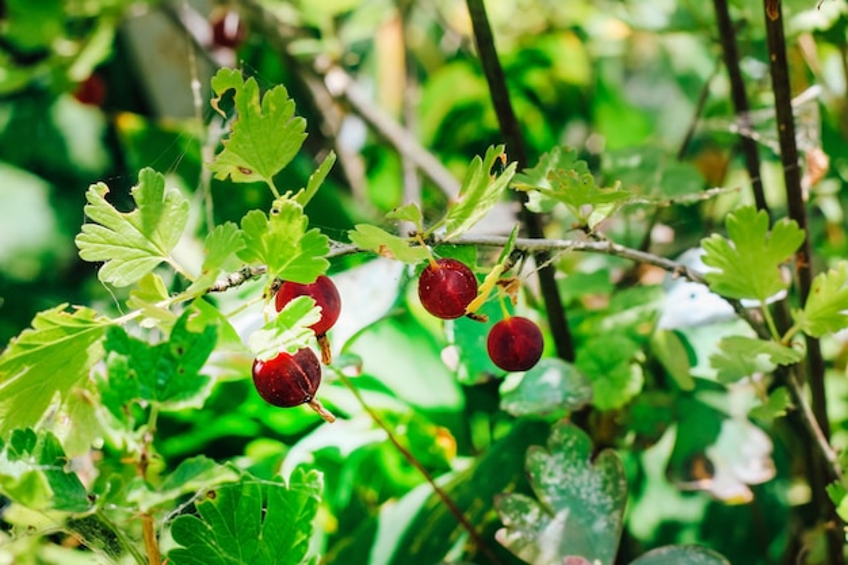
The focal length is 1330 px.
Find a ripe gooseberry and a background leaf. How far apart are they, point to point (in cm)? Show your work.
Ripe gooseberry: at (321, 300), depth ≈ 29.0 cm
Background leaf: at (256, 130), depth ≈ 29.1 cm
Gap in the image plane ≈ 4.0 cm
Depth gap = 29.1 - 29.0 = 0.1 cm
Distance = sqrt(gap in the image plane^2 + depth gap^2) = sqrt(4.0^2 + 0.1^2) = 4.0 cm
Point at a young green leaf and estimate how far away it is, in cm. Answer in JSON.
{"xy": [133, 229], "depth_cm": 28.9}
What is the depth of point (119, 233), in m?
0.29
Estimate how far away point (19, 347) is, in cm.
27.0
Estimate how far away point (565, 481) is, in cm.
35.1
